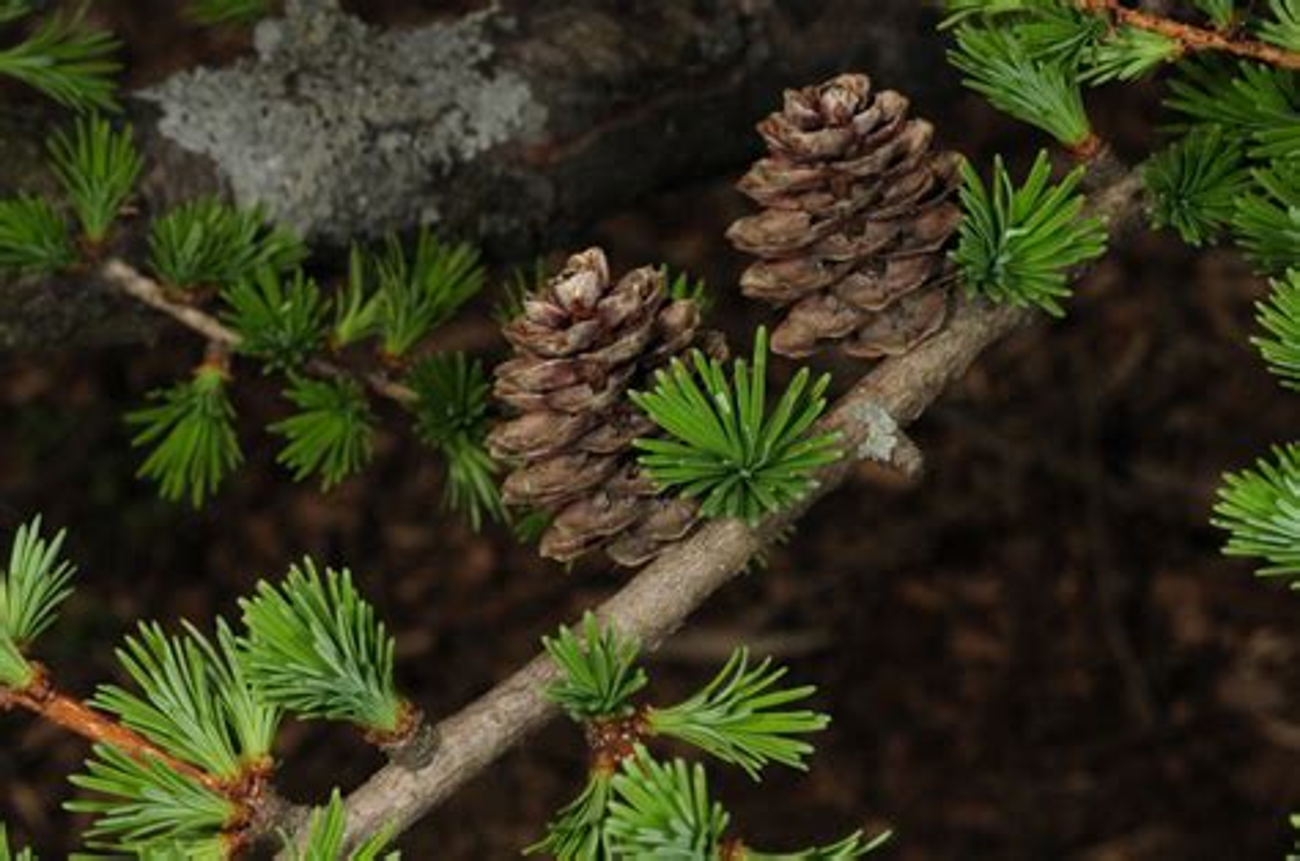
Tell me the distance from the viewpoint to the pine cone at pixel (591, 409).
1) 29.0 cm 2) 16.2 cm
1
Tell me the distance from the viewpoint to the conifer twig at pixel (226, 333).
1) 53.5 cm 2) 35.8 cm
2
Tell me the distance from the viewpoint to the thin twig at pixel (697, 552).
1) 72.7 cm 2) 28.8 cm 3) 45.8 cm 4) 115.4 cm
2
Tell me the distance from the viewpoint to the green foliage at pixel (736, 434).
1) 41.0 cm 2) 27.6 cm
2
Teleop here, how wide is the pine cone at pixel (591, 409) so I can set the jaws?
2.4 cm
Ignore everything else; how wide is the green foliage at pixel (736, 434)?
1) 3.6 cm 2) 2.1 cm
2
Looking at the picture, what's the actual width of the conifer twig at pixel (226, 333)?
0.3 cm
